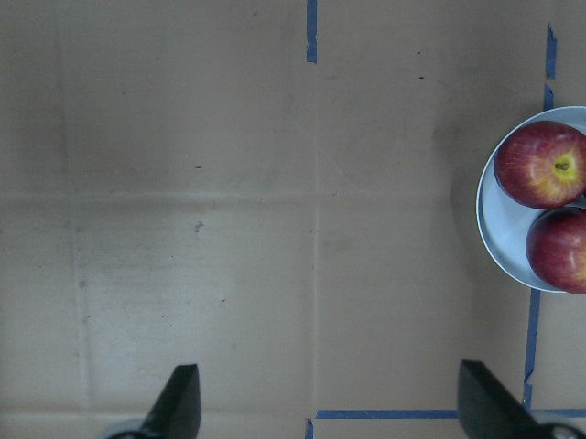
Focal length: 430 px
### What distance is the plate at (505, 221) from the robot's fingertips in mm?
The plate at (505, 221) is located 339 millimetres from the end effector's fingertips.

